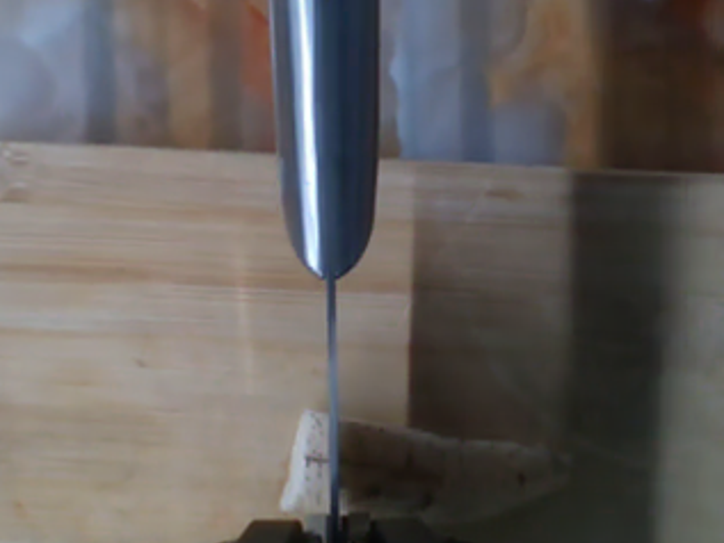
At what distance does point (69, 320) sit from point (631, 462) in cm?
17.1

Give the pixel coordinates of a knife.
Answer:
(323, 53)

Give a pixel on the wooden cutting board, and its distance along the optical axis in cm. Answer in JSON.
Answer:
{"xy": [122, 350], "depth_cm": 30.8}

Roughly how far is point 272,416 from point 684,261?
12.9 cm

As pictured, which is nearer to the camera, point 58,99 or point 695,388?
point 695,388

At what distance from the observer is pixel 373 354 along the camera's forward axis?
1.002ft

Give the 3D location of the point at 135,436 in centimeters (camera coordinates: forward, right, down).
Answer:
(30.8, -6.7, 4.9)

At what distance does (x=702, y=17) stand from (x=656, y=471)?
14.0cm

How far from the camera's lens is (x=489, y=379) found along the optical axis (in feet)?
0.999

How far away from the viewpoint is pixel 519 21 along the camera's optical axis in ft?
1.058

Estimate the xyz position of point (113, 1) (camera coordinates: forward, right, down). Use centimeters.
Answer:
(32.8, -8.0, -8.7)

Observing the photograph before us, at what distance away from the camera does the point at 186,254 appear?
1.012 ft

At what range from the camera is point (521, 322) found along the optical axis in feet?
0.999

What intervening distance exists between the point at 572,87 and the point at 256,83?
9.9 cm

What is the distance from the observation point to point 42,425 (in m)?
0.309

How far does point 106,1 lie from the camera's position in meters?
0.328

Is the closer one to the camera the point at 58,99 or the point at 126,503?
the point at 126,503

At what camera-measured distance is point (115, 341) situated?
309mm
